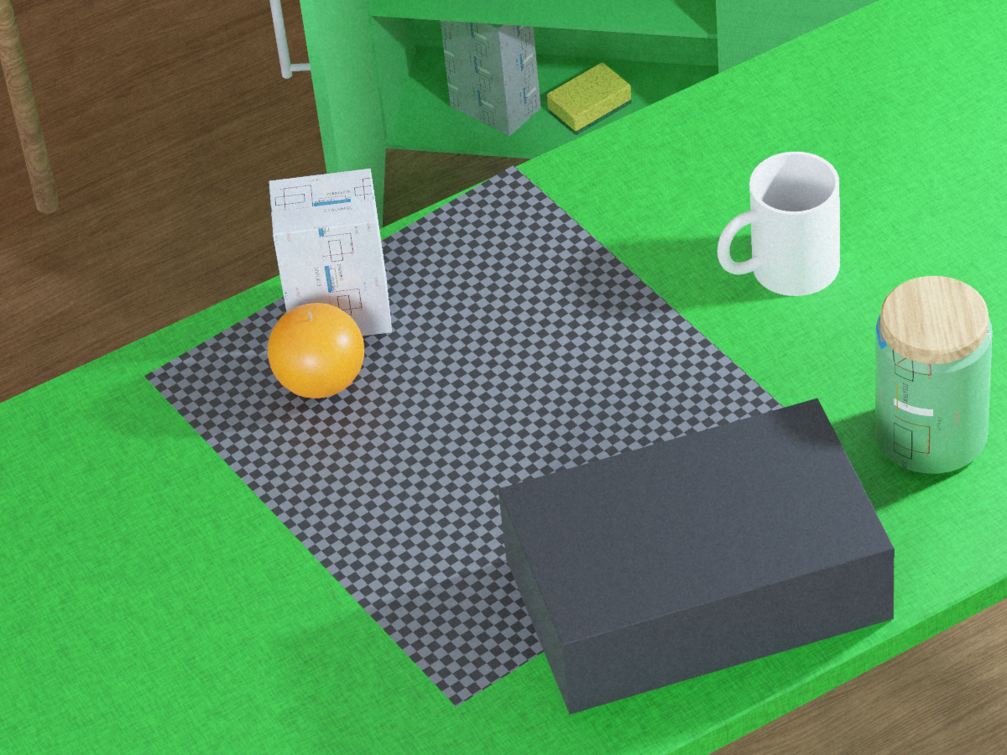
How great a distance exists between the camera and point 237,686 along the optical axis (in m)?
2.635

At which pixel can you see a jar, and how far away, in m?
[932,375], 2.633 m

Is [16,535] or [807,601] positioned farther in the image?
[16,535]

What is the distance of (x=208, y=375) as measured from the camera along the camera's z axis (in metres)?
2.854

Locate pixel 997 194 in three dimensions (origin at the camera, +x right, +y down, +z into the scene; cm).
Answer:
(41.5, -15.4, 292.6)

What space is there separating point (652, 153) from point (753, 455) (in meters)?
0.437

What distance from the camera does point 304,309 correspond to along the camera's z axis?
9.182 ft

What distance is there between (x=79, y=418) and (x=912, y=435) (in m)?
0.677

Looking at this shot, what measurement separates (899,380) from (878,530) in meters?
0.135

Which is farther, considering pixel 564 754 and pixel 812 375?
pixel 812 375

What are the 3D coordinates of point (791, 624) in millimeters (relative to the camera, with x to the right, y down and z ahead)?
(215, 184, 2596)

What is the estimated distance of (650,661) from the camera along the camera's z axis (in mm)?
2576

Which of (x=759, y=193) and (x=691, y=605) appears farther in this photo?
(x=759, y=193)

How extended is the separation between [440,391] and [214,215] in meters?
1.473

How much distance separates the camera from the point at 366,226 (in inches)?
109.34

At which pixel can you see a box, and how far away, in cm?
(696, 554), 257.7 cm

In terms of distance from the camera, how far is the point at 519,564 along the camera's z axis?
2.636 m

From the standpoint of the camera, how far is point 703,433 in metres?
2.657

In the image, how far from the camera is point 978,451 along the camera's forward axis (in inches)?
107.22
